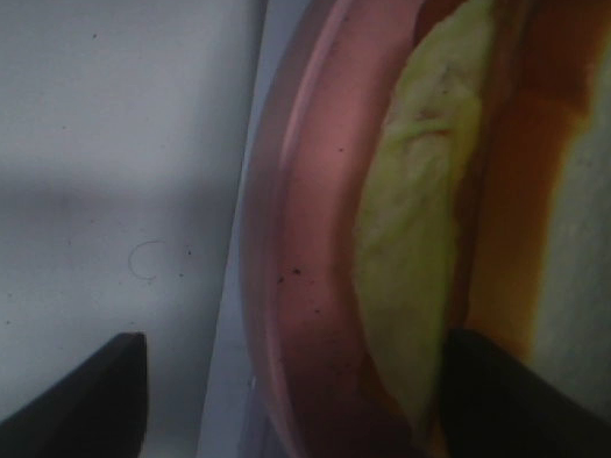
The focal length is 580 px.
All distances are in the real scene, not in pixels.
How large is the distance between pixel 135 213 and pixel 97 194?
0.54 inches

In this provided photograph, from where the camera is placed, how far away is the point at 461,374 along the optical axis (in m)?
0.110

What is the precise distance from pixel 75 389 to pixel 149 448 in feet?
0.437

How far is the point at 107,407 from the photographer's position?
0.094 m

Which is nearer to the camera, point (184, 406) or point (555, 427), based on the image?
point (555, 427)

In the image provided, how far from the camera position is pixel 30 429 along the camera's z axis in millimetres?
80

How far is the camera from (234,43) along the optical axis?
19.4cm

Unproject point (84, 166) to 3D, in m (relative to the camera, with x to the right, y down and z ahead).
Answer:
(-0.068, -0.019, 0.178)

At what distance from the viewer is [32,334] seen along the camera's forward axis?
18.1 cm

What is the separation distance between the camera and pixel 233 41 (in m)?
0.194

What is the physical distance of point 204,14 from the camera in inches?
7.35

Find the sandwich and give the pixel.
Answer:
(517, 199)

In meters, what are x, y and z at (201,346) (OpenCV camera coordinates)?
(-0.038, 0.043, 0.212)

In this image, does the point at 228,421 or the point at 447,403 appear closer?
the point at 447,403

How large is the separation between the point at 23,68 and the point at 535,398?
153 millimetres

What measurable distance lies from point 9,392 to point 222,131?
107 millimetres

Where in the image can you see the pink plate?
(296, 291)

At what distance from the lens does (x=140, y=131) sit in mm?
184

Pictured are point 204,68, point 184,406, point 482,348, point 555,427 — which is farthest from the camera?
point 184,406
